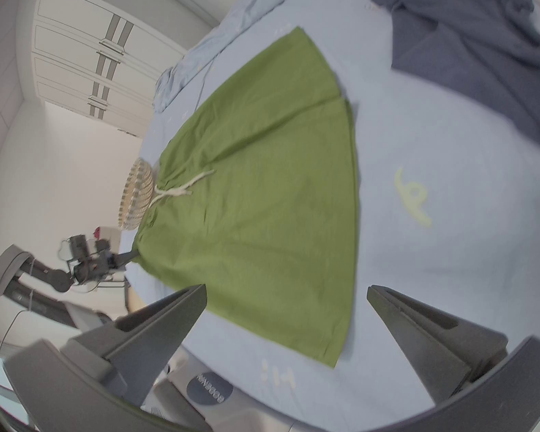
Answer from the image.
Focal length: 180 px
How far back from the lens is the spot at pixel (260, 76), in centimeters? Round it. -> 27cm
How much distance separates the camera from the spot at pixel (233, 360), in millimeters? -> 207mm
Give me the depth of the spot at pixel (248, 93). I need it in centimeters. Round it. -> 28cm
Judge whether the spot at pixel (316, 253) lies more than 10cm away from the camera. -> yes
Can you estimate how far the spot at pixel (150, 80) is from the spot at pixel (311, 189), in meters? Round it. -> 1.80m
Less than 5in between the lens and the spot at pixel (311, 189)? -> no
